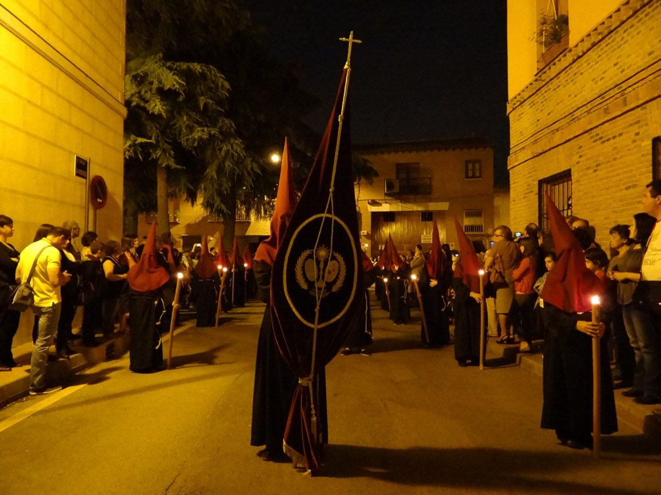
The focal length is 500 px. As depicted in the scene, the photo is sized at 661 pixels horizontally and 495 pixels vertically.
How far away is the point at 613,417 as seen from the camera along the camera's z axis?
4.44m

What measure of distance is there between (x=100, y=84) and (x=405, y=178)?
27417 millimetres

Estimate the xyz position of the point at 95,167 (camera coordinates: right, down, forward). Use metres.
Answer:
(-5.42, -1.85, 11.55)

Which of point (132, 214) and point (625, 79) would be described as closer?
point (625, 79)

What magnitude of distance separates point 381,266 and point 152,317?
33.5 ft

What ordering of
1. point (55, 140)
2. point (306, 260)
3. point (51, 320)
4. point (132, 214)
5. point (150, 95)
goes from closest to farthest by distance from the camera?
point (306, 260)
point (51, 320)
point (55, 140)
point (150, 95)
point (132, 214)

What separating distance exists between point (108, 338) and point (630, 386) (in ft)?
27.0

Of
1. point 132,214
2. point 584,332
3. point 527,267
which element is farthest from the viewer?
point 132,214

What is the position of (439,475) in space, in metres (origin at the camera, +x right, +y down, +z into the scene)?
(0.87, 1.81, 3.99)

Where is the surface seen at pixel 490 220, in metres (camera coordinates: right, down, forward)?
(11.34, -1.90, 35.59)

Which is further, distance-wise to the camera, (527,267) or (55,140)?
(55,140)

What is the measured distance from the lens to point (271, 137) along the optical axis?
22.3 metres

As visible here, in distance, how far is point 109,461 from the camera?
13.8 ft

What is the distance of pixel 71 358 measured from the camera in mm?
7551

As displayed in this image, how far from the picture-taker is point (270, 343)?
4.09m

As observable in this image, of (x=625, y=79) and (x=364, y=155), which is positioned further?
(x=364, y=155)

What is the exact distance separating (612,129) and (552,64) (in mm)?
3079

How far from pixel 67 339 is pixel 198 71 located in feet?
41.9

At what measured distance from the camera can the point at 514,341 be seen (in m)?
9.19

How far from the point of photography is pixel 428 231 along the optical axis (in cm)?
3672

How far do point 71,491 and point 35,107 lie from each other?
306 inches

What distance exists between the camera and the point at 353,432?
4.95m

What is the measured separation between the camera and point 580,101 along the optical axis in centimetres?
1009
